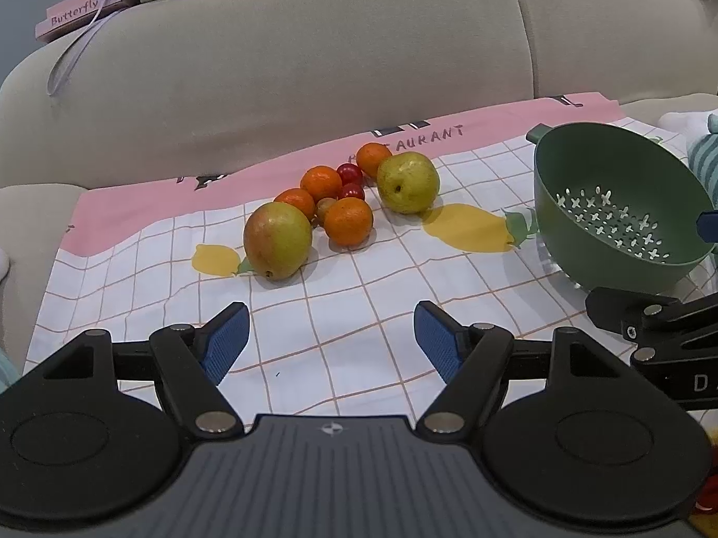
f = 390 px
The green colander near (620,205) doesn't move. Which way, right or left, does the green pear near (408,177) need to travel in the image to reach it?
right
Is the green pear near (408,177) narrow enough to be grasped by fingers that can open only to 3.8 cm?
no
